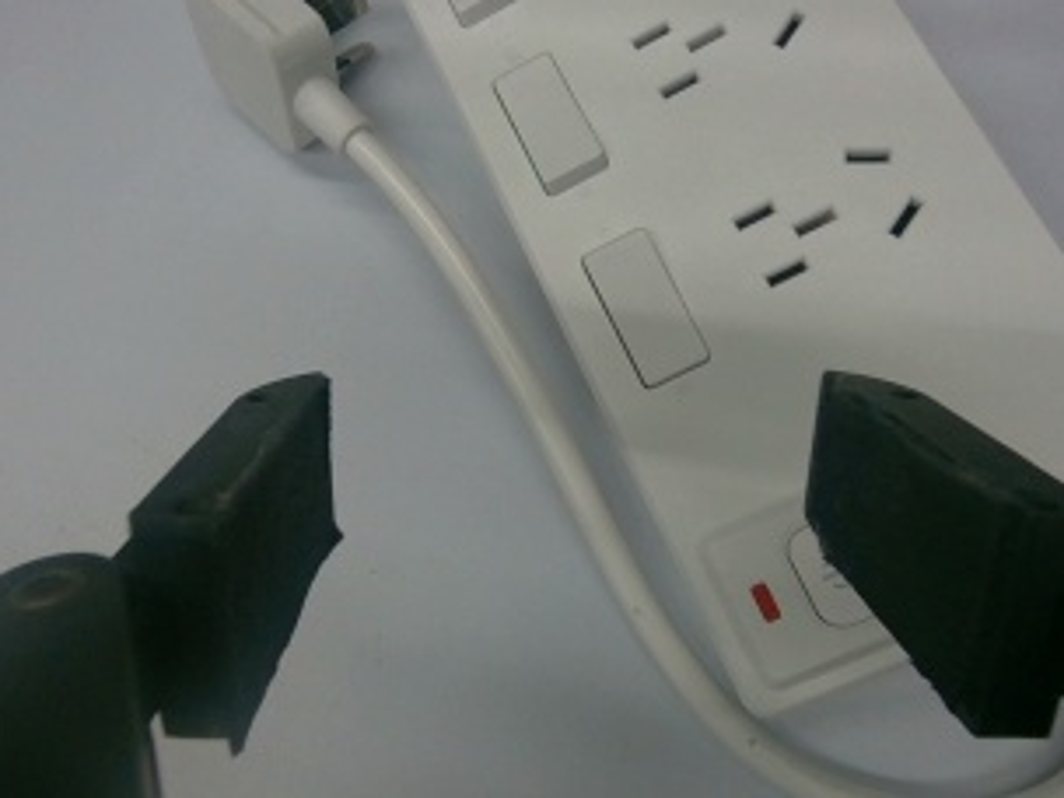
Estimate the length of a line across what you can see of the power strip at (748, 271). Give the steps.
True span: about 8.4 cm
Edges: (578, 353), (994, 154)
Apparent span = sqrt((994 - 578)^2 + (353 - 154)^2) = 461 px
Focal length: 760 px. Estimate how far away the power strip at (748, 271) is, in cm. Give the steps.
Depth = focal length * true span / apparent span = 760 * 8.4 / 461 = 13.8 cm
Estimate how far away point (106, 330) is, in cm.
20.3
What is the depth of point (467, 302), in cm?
16.2
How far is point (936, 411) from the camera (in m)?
0.085
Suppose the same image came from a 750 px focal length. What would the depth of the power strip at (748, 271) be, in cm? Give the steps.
Depth = focal length * true span / apparent span = 750 * 8.4 / 461 = 13.7 cm
